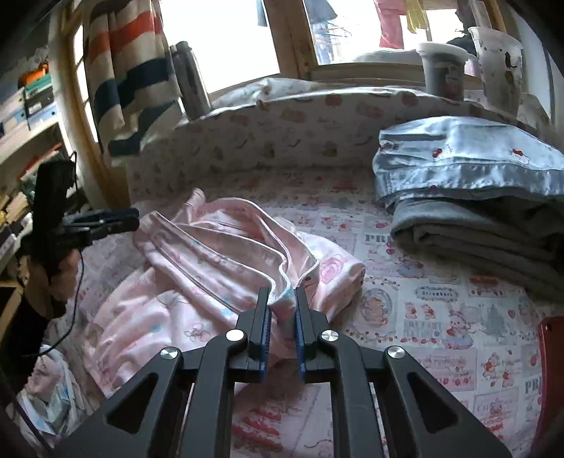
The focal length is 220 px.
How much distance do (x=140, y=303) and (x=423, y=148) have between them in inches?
15.19

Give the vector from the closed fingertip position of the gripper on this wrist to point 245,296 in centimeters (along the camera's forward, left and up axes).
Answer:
(3.8, 3.0, -1.1)

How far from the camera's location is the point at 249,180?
411 mm

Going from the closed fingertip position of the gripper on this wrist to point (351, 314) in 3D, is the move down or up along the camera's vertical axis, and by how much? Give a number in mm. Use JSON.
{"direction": "down", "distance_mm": 27}

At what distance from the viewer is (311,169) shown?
15.60 inches

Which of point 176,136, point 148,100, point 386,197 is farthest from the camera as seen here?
point 176,136

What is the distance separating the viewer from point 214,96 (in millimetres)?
481

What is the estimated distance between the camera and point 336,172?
0.37 meters

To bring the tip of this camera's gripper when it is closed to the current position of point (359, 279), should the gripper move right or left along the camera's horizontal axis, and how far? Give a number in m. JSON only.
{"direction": "right", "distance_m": 0.065}

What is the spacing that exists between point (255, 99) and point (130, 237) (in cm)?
36.9

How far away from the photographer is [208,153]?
46.1cm

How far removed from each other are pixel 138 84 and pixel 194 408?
21.92 inches

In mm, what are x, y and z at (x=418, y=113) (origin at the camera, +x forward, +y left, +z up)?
(261, -224, 203)

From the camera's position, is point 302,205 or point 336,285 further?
point 302,205

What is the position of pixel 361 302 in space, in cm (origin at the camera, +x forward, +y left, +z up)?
(17.1, -6.8, -5.5)

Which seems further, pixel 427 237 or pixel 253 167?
pixel 253 167

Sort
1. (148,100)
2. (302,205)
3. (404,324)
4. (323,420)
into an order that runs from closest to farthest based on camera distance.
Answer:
(323,420) < (404,324) < (302,205) < (148,100)

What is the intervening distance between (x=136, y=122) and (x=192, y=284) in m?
0.48

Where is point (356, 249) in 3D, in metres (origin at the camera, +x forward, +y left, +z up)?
(0.219, -0.078, -0.013)

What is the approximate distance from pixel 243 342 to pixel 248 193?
0.32m

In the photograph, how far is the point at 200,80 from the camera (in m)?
0.39

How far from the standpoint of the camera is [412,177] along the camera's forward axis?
214 millimetres

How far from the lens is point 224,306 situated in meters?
0.17

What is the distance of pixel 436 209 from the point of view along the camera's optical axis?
0.575ft

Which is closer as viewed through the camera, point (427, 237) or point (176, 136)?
point (427, 237)

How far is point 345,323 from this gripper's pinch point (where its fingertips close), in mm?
66

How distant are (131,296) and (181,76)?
0.46 m
